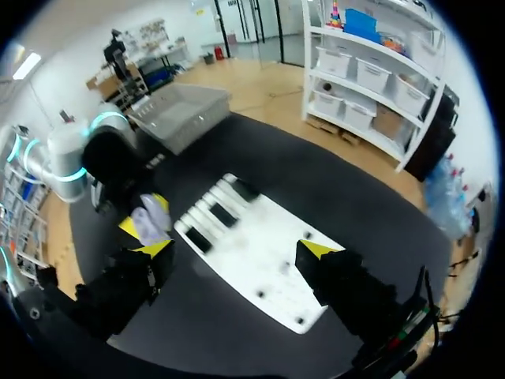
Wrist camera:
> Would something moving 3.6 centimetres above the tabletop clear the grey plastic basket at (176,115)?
No
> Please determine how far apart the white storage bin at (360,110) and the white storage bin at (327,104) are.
31.6 centimetres
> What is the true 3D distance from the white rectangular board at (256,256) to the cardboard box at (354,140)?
154.3 centimetres
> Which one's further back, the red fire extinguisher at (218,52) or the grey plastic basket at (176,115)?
The red fire extinguisher
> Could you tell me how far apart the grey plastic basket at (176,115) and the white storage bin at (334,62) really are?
125.2 centimetres
